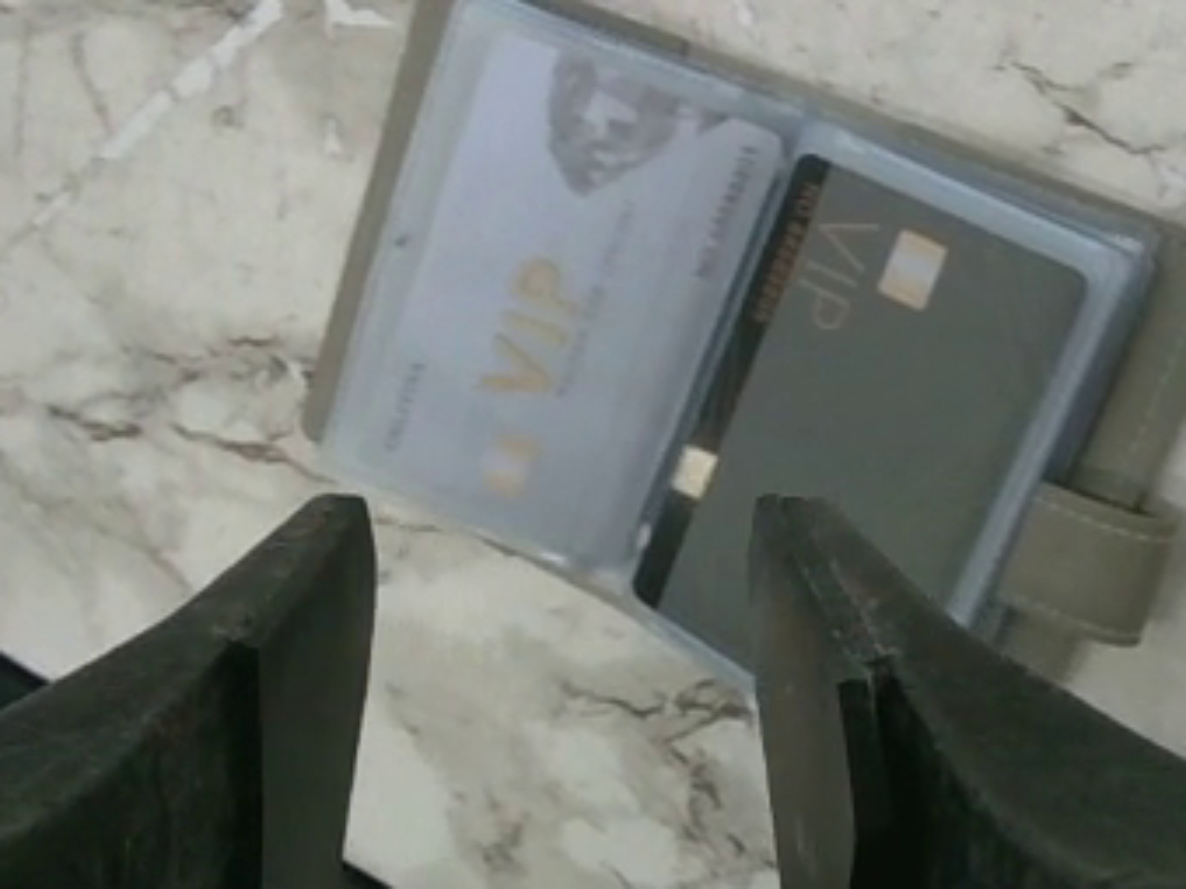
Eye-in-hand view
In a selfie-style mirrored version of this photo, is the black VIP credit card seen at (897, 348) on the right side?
no
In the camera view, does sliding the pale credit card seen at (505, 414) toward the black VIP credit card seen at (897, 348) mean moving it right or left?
right
